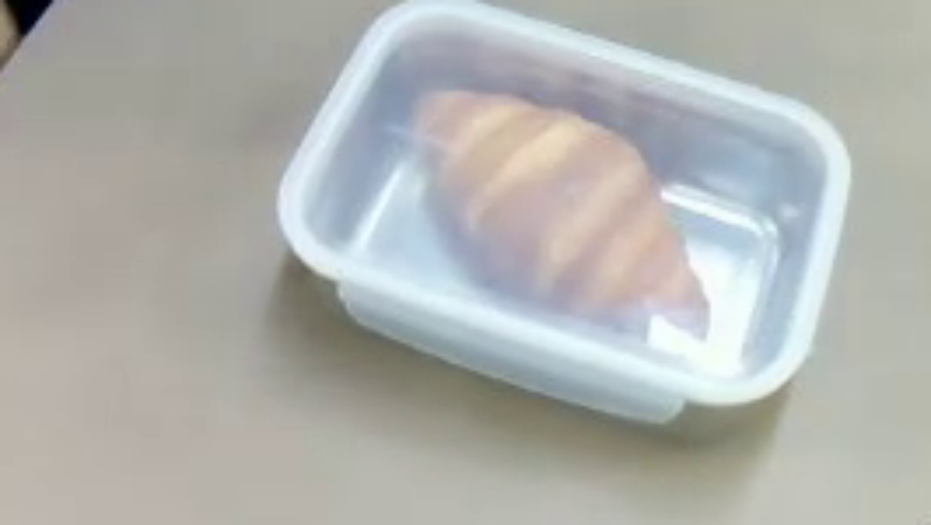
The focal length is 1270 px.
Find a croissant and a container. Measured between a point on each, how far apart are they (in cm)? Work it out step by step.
Croissant: at (547, 194), depth ≈ 47.2 cm
Container: at (747, 169), depth ≈ 50.4 cm
Gap across the image ≈ 7.9 cm
Depth gap = 50.4 − 47.2 = 3.2 cm
Total distance = √(gap across the image² + depth gap²) = √(7.9² + 3.2²) = 8.5 cm
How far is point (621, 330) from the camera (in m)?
0.47
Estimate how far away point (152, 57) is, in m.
0.54
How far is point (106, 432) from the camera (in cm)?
44.0
